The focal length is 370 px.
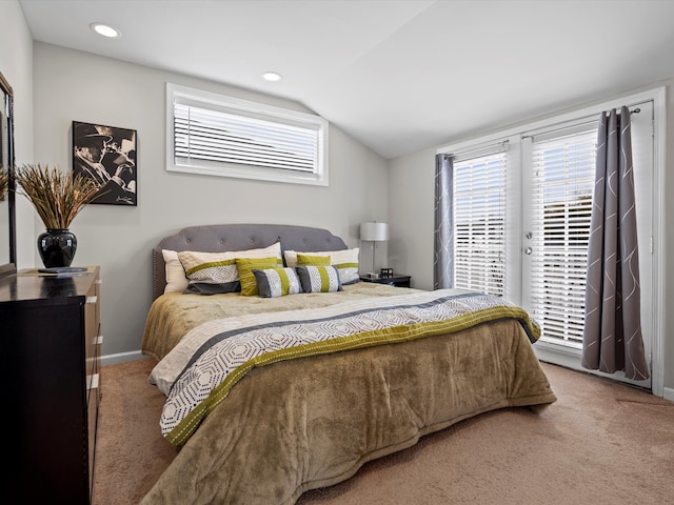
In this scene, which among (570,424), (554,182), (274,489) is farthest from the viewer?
(554,182)

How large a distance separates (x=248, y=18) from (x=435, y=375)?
2.58m

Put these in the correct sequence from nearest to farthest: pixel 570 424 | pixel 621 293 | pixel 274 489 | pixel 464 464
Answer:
pixel 274 489 → pixel 464 464 → pixel 570 424 → pixel 621 293

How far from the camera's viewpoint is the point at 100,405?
2.36 meters

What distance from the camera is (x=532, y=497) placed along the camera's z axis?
150 cm

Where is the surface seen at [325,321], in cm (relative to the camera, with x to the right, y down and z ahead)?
(-5, 33, 177)

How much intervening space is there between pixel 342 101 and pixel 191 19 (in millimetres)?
1612

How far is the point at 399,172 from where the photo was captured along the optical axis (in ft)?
15.0

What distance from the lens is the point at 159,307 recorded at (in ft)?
8.85

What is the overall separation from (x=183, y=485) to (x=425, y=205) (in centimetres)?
360

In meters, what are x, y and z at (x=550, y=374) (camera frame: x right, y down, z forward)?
(1.71, 0.97, 2.93)

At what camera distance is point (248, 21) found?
2.56 m

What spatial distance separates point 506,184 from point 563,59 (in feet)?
3.79

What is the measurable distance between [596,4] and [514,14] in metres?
0.43

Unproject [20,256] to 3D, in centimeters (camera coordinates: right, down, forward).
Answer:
(-198, 2, 229)

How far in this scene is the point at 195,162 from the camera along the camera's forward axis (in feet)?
11.6

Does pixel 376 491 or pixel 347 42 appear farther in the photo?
pixel 347 42

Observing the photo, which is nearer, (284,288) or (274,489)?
(274,489)

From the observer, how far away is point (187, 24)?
2.60 meters

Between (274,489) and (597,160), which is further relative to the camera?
(597,160)

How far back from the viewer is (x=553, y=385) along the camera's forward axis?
8.84 ft

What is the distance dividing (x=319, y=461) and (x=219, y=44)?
9.66 ft

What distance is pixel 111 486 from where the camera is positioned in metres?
1.58
